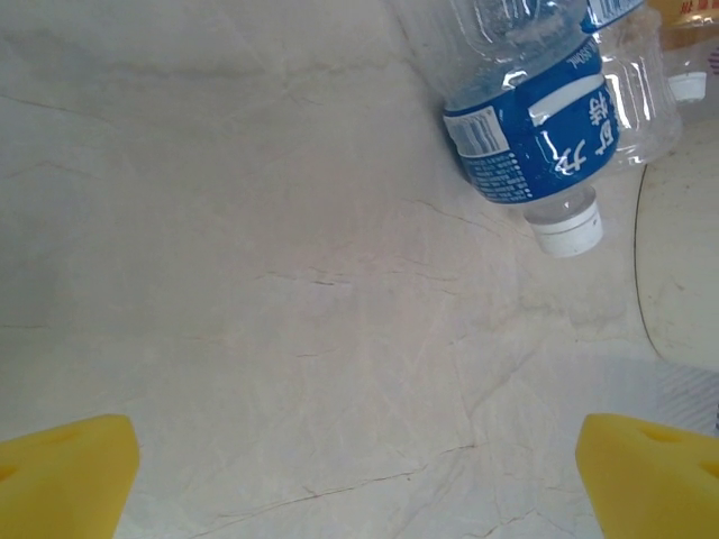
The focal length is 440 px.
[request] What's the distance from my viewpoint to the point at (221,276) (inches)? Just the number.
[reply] 5.5
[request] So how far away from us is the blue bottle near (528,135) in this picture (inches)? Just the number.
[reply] 6.4
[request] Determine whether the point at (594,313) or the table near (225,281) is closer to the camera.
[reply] table near (225,281)
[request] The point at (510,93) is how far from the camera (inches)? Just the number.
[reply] 6.3
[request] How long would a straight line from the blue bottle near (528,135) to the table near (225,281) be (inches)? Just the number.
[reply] 4.8
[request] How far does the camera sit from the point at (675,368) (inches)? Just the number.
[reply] 16.6
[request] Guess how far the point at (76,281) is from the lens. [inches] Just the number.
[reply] 4.5
